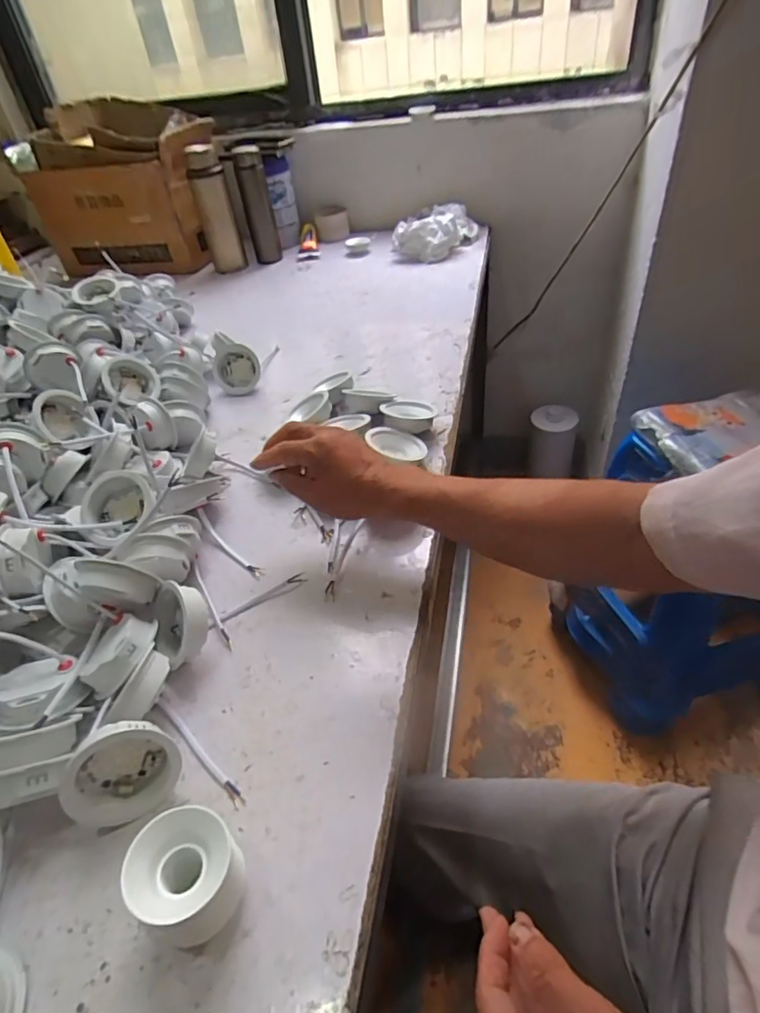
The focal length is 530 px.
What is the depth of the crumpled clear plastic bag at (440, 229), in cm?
121.5
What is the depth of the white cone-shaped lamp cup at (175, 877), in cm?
31.3
